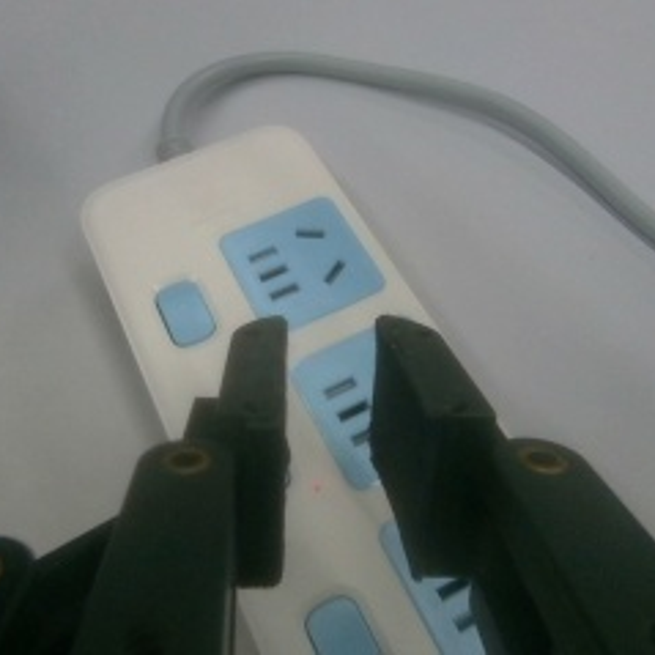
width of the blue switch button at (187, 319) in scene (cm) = 1.1
